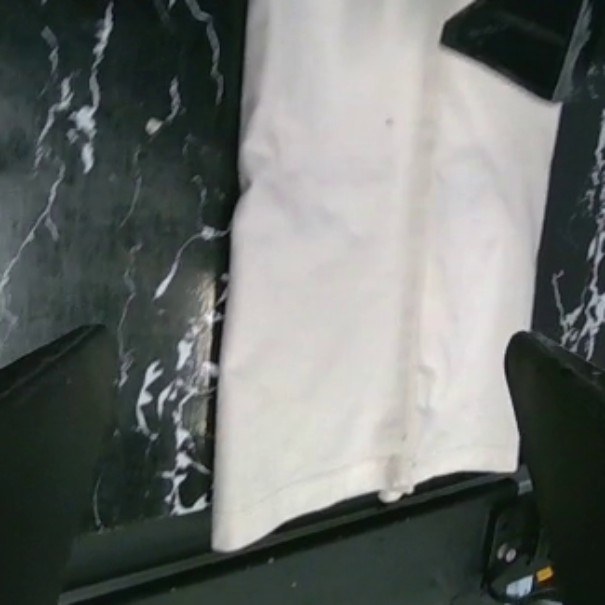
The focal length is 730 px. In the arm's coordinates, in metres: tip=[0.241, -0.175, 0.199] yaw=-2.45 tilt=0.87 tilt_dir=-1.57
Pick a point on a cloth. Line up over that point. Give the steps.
Cloth: at (388, 220)
Spot straight below the gripper: (34, 212)
Error right in the image ≈ 0.194 m
Error up in the image ≈ -0.023 m
Image right, in the arm's axes = (cos(yaw), sin(yaw)) = (cos(-2.45), sin(-2.45)) = (-0.770, -0.638)
Image up, in the arm's axes = (-sin(yaw), cos(yaw)) = (0.638, -0.770)
Move = error right × image right + error up × image up = 0.194 × (-0.770, -0.638) + (-0.023) × (0.638, -0.770) = (-0.164, -0.106) m
New position = tip + move = (0.241, -0.175) + (-0.164, -0.106) = (0.077, -0.281) m
Length of the move = √((-0.164)² + (-0.106)²) = 0.195 m
Lined up before the move (within 0.02 m)? 0.195 ≥ 0.02, so no
